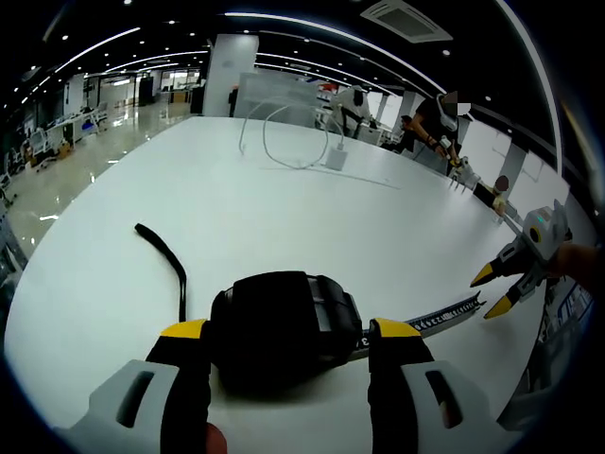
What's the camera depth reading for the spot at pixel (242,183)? Approx. 33.5 centimeters
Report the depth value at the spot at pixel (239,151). Approx. 46.2 centimeters
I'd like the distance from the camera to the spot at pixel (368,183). Approx. 48.7 centimeters
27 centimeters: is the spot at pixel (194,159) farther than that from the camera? Yes
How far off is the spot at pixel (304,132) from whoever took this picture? Approx. 83.1 centimeters
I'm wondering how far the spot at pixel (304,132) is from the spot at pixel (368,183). Approx. 49.3 centimeters
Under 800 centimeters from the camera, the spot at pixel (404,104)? Yes
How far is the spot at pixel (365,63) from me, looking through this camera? Approx. 404.2 centimeters
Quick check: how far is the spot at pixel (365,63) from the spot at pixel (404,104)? Approx. 175.3 centimeters
